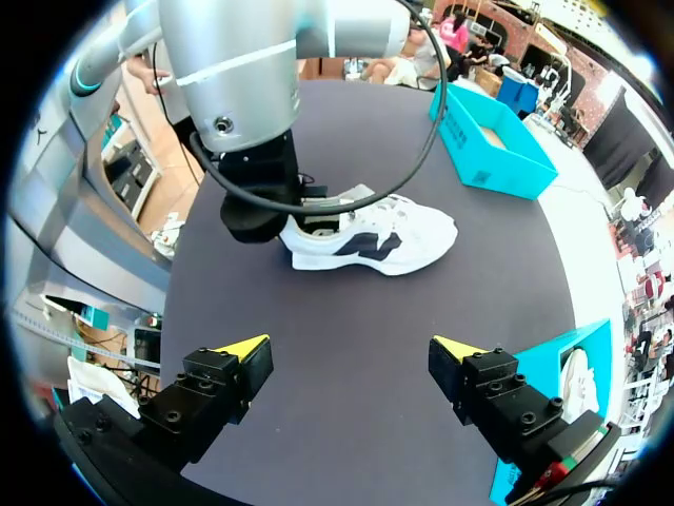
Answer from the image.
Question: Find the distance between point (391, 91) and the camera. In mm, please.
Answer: Estimated at 682 millimetres.

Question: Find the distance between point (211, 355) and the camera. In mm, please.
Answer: Estimated at 71 millimetres.

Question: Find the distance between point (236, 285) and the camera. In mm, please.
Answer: Estimated at 344 millimetres.

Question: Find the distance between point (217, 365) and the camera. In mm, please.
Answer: Estimated at 65 millimetres.

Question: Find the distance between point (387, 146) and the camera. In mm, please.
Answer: Estimated at 515 millimetres.

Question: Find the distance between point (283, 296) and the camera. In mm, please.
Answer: Estimated at 344 millimetres.

